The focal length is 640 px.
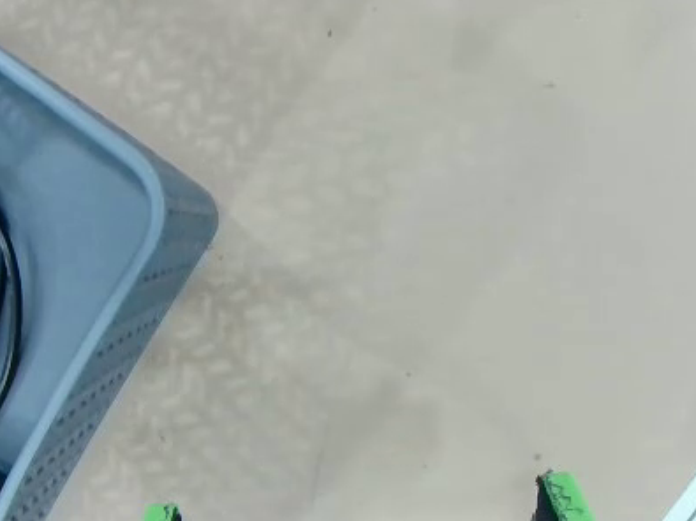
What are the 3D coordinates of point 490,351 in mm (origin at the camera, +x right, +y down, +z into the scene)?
(74, 47, 323)

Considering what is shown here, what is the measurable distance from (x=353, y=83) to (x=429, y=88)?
0.04 metres

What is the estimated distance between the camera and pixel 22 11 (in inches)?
12.38

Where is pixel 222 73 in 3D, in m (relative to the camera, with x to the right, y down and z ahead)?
(-0.064, -0.097, 0.315)

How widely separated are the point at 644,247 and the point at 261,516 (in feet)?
0.84

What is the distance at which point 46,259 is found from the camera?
31.9 centimetres

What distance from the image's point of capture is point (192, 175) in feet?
1.05

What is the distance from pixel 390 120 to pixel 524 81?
73 mm

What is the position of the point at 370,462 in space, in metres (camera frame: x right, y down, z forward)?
(0.012, 0.107, 0.328)

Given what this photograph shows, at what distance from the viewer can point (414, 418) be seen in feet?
1.07

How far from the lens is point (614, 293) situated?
0.32 metres

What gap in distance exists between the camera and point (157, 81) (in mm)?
316

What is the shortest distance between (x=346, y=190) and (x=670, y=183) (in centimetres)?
17.6

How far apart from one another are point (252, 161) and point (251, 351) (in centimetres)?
9.7

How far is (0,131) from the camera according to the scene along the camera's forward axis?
0.32 m

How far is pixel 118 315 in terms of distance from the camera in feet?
0.68

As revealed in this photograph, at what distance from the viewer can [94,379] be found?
238 millimetres

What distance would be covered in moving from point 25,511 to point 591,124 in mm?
336
